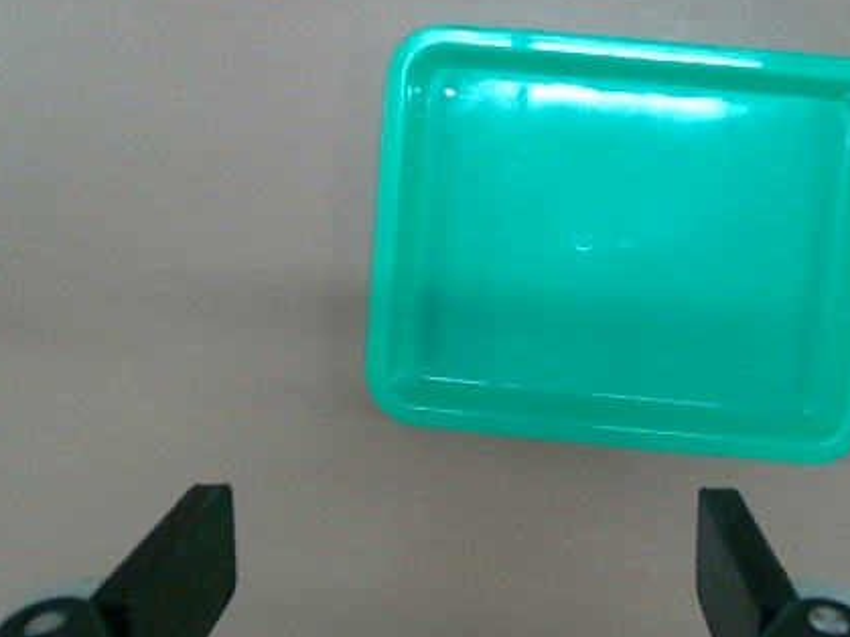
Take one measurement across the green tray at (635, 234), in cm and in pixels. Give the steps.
Physical size ≈ 26.0 cm
Opposite edges: (616, 443), (651, 43)
Size in pixels = √((651 - 616)² + (443 - 43)²) = 402 px
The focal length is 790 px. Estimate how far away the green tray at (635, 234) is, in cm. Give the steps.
Depth = focal length · physical size / size in pixels = 790 · 26.0 / 402 = 51.1 cm
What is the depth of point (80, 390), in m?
0.56
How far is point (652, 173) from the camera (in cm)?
53.1
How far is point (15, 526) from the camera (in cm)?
56.8
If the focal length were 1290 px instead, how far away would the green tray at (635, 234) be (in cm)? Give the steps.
Depth = focal length · physical size / size in pixels = 1290 · 26.0 / 402 = 83.4 cm
